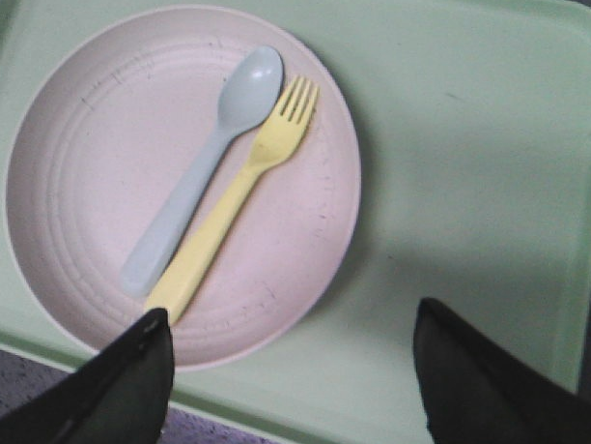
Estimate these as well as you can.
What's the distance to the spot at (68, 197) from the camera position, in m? 0.283
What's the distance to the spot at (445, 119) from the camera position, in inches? 10.7
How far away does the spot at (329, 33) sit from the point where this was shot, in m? 0.287
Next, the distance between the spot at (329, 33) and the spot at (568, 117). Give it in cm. 14.3
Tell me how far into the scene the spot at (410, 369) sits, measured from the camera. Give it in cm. 25.4
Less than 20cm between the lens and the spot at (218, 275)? no
